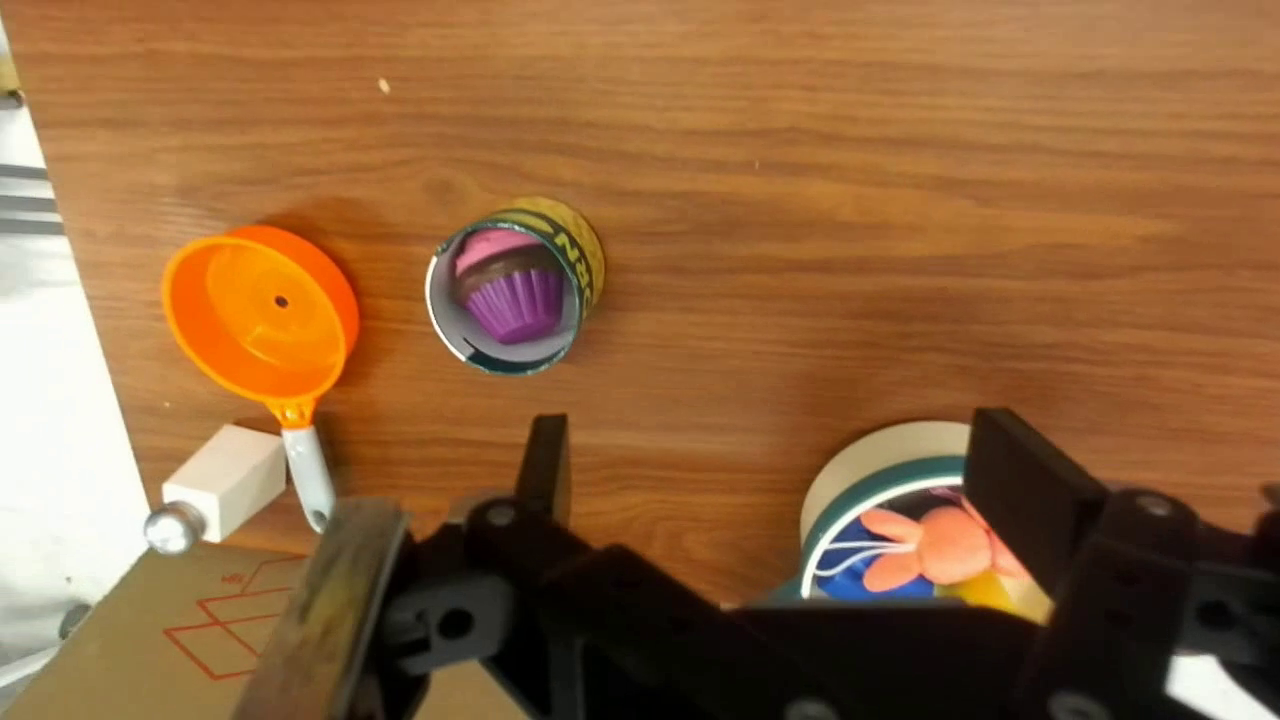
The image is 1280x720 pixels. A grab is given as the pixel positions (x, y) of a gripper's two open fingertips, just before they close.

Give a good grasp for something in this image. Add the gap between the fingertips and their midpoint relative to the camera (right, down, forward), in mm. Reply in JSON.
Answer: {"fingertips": [[454, 205], [595, 348]], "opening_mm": 87, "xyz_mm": [-49, -36, 325]}

